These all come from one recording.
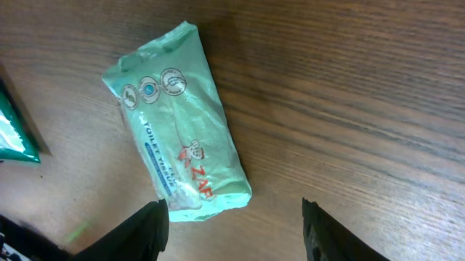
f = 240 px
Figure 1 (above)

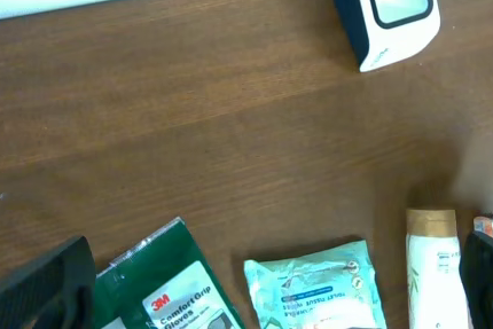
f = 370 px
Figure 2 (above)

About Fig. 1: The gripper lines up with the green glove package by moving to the left.
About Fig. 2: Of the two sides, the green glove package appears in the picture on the left.
